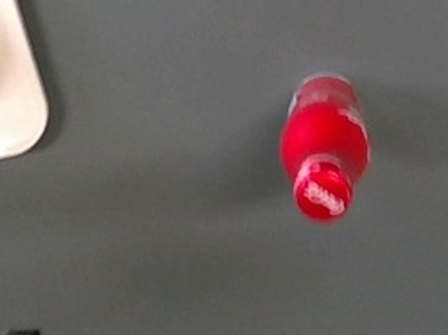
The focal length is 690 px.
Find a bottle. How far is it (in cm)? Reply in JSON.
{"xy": [323, 135], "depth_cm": 36.9}
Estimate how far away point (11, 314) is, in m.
0.544
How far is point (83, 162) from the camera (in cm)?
51.6
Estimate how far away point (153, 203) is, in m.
0.519
